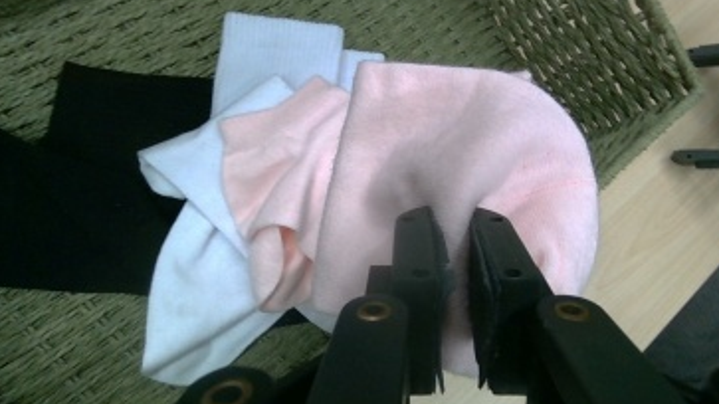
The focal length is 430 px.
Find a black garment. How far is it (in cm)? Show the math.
Pixel: (80, 220)
Edge pixels: (87, 290), (103, 71)
Size in pixels = √((103 − 87)² + (290 − 71)²) = 220 px
Real size ≈ 11.8 cm
Distance = focal length × real size / size in pixels = 430 × 11.8 / 220 = 23.1 cm
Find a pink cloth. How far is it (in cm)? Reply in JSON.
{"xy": [462, 141], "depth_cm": 11.8}
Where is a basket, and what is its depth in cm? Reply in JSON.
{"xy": [591, 38], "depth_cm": 25.9}
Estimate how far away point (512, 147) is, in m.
0.111
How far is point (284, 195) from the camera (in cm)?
20.5
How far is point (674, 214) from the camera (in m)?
0.375
